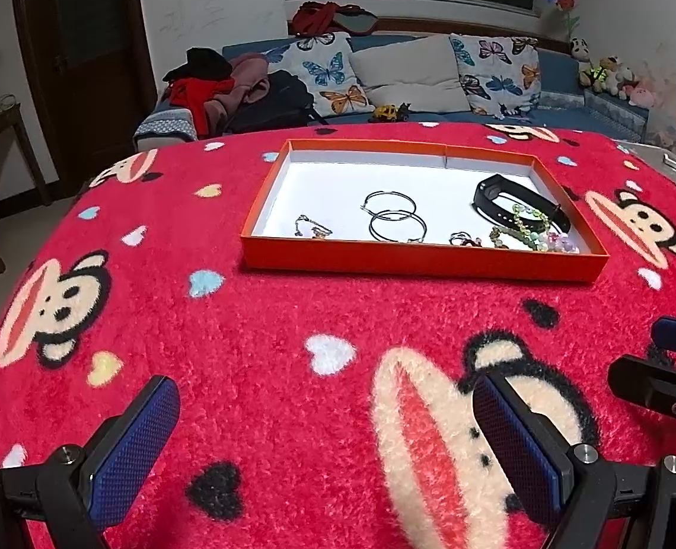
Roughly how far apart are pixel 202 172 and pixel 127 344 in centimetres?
27.2

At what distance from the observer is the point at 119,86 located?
5.682 ft

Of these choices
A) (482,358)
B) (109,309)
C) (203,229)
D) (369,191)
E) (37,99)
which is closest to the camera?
(482,358)

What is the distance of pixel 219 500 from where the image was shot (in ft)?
0.496

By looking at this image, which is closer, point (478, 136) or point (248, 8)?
point (478, 136)

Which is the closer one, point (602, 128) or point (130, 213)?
point (130, 213)

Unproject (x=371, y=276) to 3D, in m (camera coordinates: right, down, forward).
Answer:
(0.025, 0.002, 0.273)

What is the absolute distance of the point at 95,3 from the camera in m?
1.371

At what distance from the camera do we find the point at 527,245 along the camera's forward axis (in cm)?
29.7

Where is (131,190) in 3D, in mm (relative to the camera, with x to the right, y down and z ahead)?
(-268, -110, 412)

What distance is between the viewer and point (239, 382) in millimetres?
207

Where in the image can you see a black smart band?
[514,200]

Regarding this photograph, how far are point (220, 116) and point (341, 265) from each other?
1.291 metres

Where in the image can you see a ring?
(461, 239)

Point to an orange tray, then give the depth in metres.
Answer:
[419, 262], 0.259 metres

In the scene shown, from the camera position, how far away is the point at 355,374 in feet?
0.688

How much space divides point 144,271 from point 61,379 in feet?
0.397

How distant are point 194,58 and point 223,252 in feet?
4.757

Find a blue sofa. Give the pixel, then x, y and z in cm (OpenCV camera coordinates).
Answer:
(555, 79), at (137.3, -120.7, 173.8)

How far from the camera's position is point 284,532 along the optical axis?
0.461ft

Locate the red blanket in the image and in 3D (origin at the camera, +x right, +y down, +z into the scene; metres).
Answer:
(265,334), at (-0.047, 0.039, 0.234)

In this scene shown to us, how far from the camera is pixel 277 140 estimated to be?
495 millimetres
